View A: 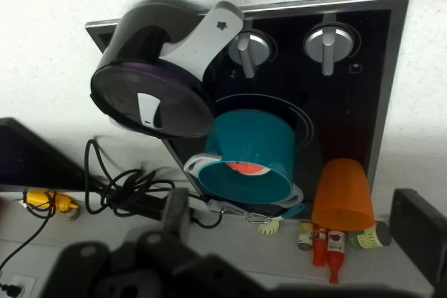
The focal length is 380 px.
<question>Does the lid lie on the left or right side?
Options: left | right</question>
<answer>left</answer>
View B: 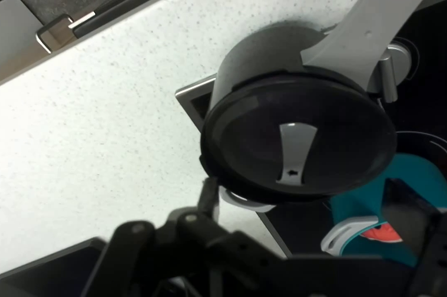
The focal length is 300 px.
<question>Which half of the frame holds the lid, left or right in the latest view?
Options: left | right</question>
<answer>right</answer>
